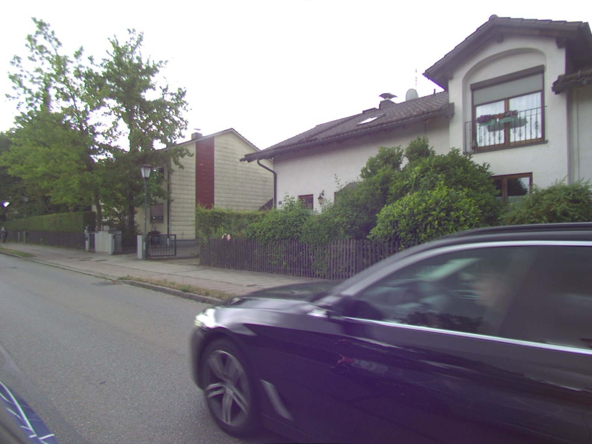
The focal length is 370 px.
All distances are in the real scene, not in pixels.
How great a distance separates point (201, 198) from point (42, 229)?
13.7 meters

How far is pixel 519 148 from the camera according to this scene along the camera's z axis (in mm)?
9921

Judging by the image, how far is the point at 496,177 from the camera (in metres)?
10.4

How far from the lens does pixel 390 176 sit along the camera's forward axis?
30.5ft

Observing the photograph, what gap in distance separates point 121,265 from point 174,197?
10753mm

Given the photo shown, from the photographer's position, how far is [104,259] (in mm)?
17801

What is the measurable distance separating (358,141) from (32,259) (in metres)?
17.0

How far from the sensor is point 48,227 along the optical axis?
28.4m

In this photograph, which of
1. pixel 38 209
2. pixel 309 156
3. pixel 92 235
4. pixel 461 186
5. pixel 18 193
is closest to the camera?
pixel 461 186

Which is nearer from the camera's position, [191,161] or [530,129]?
[530,129]

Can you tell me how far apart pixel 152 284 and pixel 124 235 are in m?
16.3

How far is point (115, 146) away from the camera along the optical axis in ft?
77.8

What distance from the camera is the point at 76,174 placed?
63.8 feet

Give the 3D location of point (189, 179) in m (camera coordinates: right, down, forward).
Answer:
(-7.34, -2.86, 25.85)

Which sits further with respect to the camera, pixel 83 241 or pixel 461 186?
pixel 83 241

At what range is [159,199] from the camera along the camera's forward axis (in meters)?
26.2

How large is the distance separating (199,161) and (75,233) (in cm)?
903

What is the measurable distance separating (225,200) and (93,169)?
878cm

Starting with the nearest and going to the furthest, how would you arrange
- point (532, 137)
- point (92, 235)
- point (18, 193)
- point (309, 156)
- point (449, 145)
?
point (532, 137), point (449, 145), point (309, 156), point (92, 235), point (18, 193)

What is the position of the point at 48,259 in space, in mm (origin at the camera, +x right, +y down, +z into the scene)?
(-12515, 1829, 19163)

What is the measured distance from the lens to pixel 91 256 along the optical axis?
19.6m

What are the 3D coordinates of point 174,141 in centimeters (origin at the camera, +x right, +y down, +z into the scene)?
(-700, -454, 2168)

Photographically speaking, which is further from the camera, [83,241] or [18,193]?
[18,193]
